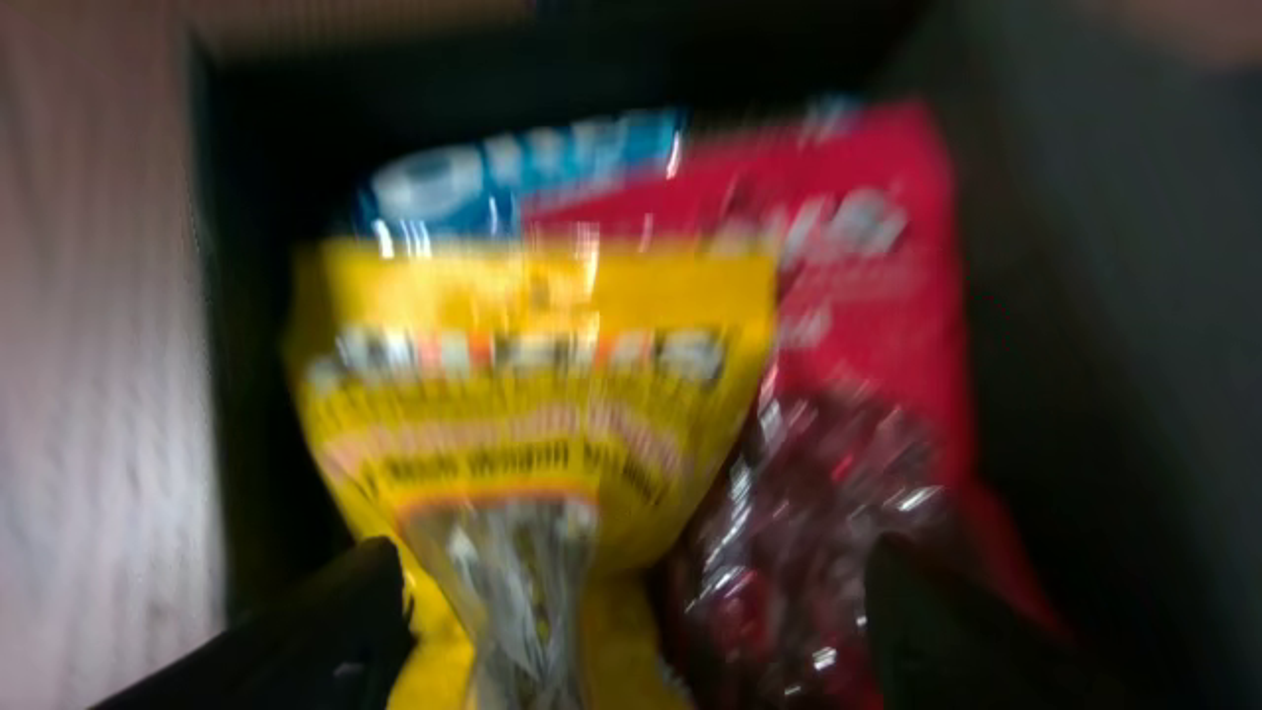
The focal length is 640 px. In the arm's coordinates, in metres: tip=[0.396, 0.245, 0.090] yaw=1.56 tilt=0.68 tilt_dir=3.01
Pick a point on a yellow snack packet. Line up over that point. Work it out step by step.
Yellow snack packet: at (523, 377)
Spot straight below the gripper: (609, 569)
Gap right in the image ~ -0.018 m
Gap up in the image ~ 0.036 m
Image right, in the arm's axes = (cos(yaw), sin(yaw)) = (cos(1.56), sin(1.56)) = (0.011, 1.000)
Image up, in the arm's axes = (-sin(yaw), cos(yaw)) = (-1.000, 0.011)
Move = gap right * image right + gap up * image up = -0.018 * (0.011, 1.000) + 0.036 * (-1.000, 0.011) = (-0.036, -0.018) m
New position = tip + move = (0.396, 0.245) + (-0.036, -0.018) = (0.360, 0.227) m
Distance to move = sqrt((-0.036)**2 + (-0.018)**2) = 0.040 m
Lined up already (within 0.02 m)? 0.040 >= 0.02, so no
